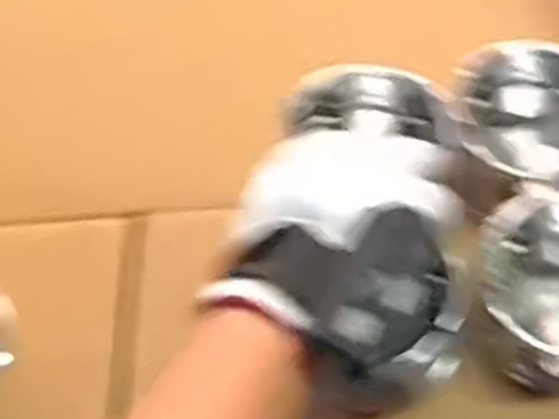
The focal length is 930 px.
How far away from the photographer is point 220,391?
383mm

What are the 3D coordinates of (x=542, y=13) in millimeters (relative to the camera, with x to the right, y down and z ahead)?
(181, -136, 621)

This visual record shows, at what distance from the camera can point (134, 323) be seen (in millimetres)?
579

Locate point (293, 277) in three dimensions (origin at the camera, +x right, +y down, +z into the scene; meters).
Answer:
(0.008, 0.029, 0.409)

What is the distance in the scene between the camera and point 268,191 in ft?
1.470

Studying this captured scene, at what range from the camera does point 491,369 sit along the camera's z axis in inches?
20.07

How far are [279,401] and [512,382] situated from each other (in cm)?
17.9

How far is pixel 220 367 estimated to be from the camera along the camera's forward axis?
1.271 ft

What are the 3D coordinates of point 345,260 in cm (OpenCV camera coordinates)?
(3.0, 2.2, 41.2)

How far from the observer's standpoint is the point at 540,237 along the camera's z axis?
1.642 feet

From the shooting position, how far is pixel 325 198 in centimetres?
43.7

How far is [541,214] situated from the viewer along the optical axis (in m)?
0.490

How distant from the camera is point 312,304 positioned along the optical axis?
1.312ft
